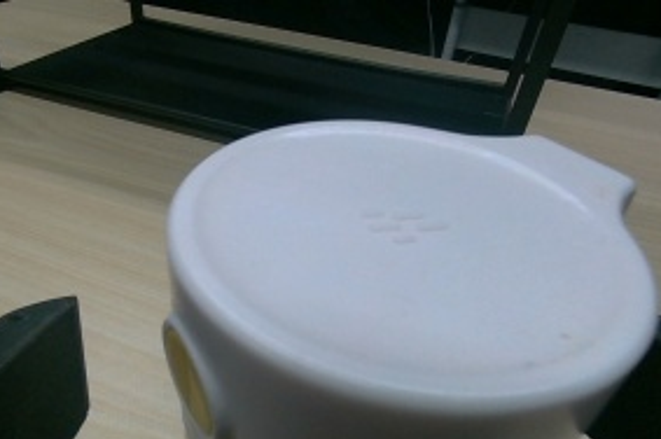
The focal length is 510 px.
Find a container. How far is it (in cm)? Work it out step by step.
Pixel: (395, 290)
Endpoints: (164, 339), (650, 339)
Apparent size = 650 - 164 = 486 px
Physical size ~ 5.5 cm
Depth = focal length * physical size / apparent size = 510 * 5.5 / 486 = 5.8 cm
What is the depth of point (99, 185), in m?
0.327
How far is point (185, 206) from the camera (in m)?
0.067
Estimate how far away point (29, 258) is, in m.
0.269
